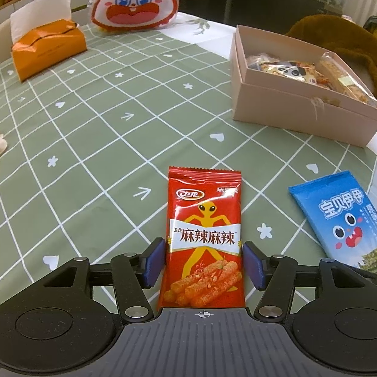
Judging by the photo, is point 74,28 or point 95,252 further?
point 74,28

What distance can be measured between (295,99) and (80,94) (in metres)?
0.276

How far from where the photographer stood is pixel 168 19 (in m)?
0.430

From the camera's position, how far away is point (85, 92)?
276mm

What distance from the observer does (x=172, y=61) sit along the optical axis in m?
0.330

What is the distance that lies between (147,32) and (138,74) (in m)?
0.214

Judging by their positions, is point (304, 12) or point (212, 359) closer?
point (212, 359)

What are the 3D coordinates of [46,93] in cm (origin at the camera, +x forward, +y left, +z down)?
(28.1, 22.4, -14.8)

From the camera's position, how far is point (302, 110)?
0.715ft

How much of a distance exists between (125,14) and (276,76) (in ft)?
1.342

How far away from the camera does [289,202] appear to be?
0.625 ft

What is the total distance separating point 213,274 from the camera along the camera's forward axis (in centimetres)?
13.7

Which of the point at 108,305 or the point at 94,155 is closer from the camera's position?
the point at 108,305

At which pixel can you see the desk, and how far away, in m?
(96, 127), 0.235 m

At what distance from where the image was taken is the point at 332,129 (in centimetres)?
23.2

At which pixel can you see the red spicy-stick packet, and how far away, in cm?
(205, 236), 15.1 cm

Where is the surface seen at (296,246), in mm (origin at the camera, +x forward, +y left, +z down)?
(168, -89, 48)

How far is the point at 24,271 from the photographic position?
0.467ft

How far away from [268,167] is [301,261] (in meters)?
0.095
